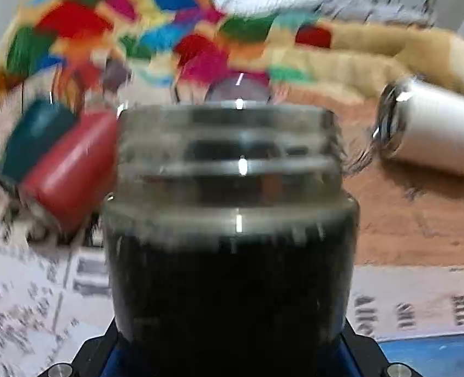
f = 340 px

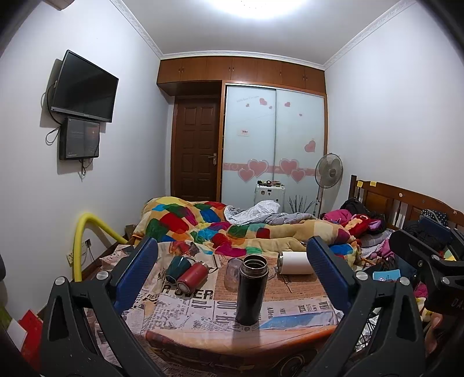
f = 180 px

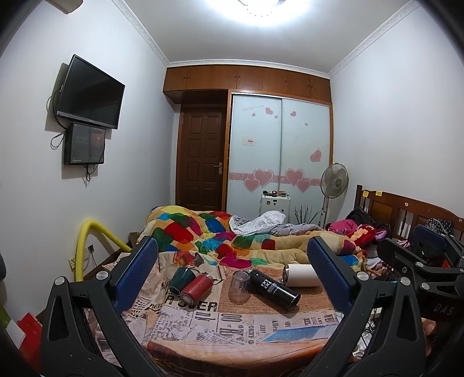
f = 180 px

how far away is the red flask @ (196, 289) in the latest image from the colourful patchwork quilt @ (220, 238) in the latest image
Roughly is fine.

63 centimetres

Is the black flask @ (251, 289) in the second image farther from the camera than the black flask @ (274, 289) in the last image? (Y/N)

N

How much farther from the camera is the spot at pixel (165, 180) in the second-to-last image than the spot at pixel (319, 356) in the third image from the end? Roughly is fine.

301 centimetres

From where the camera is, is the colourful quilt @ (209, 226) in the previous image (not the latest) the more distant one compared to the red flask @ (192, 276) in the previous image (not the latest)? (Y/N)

Y

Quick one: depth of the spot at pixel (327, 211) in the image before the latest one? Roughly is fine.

227 centimetres

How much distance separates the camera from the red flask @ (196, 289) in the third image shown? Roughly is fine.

47 centimetres

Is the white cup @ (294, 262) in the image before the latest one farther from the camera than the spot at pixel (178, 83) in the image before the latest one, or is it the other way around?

the spot at pixel (178, 83) in the image before the latest one

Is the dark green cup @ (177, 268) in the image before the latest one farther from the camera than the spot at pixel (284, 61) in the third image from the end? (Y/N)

N

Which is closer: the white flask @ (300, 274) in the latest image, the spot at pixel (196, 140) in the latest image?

the white flask @ (300, 274) in the latest image

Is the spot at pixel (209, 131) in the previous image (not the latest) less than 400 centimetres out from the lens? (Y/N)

Y

